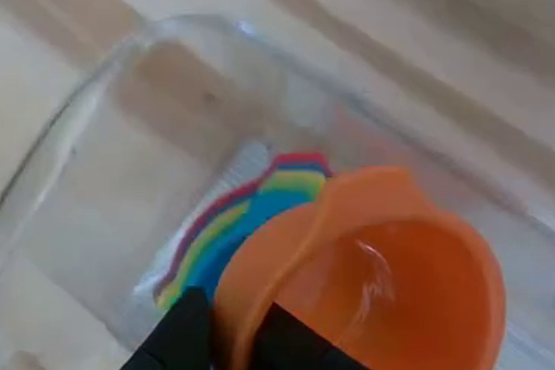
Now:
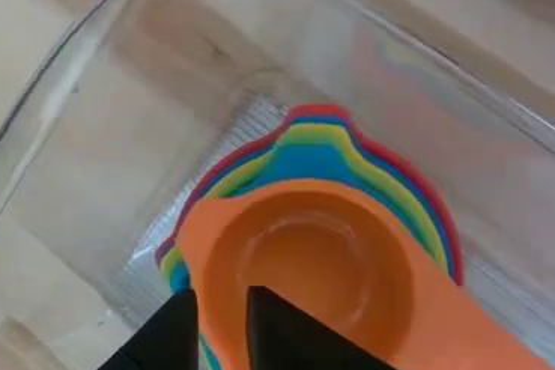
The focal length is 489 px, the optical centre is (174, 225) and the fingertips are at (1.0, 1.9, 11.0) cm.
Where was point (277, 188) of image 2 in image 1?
[258, 231]
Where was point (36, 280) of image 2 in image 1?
[46, 314]
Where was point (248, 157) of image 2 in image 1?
[237, 199]
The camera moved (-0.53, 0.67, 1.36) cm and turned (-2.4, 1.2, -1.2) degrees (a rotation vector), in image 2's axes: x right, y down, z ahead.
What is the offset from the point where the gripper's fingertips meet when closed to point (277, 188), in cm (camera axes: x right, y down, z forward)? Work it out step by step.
Same point in image 1: (258, 231)
Lens distortion: small
Corrected for the turn = (258, 231) rotated by (2.4, -1.2, 1.2) degrees = (248, 212)
Shift in x = 248 - 277 = -29 px
Pixels from centre = 248 - 174 = 74 px
Depth = (focal length * move right - pixels from centre * move ahead) / shift = (489 * (-0.53) - 74 * 1.36) / (-29) = (-259.17 - 100.64) / (-29) = -359.81 / (-29) = 12.4 cm
Right of the camera = (x - centre x) * depth / focal length = (277 - 174) * 12.4 / 489 = 2.6 cm
Down from the camera = (y - centre y) * depth / focal length = (188 - 225) * 12.4 / 489 = -0.9 cm
From the fingertips = (right, down, depth) - fingertips = (2.6, -0.9, 12.4) - (1.0, 1.9, 11.0) = (1.6, -2.8, 1.4) cm
Between the fingers? no
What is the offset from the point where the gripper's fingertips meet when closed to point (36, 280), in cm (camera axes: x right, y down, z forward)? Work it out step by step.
Same point in image 1: (46, 314)
Lens distortion: small, but the point shifts too little to triangulate reliably
Depth by eye: about 23.9 cm
Right of the camera = (x - centre x) * depth / focal length = (36 - 174) * 23.9 / 489 = -6.7 cm
Down from the camera = (y - centre y) * depth / focal length = (280 - 225) * 23.9 / 489 = 2.7 cm
From the fingertips = (right, down, depth) - fingertips = (-6.7, 2.7, 23.9) - (1.0, 1.9, 11.0) = (-7.7, 0.8, 12.9) cm
Between the fingers? no
